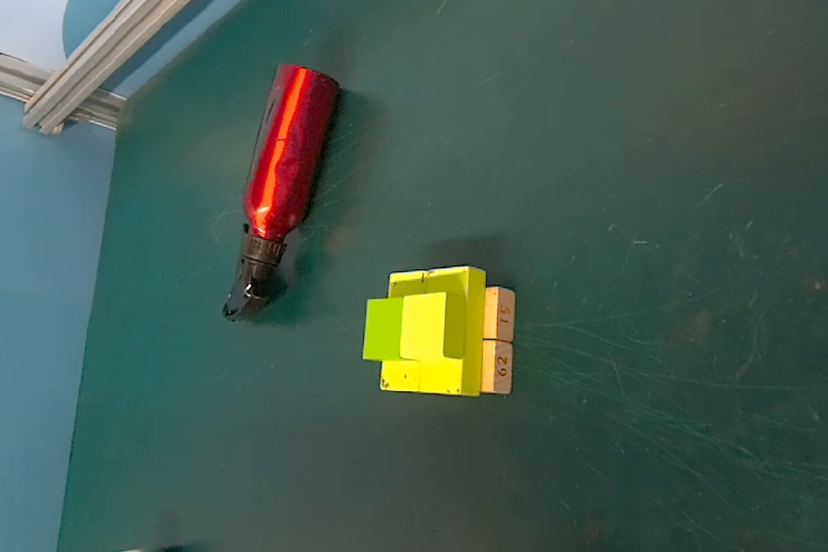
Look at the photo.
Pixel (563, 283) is 0.0 cm above the table.
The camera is 27.3 cm above the table.
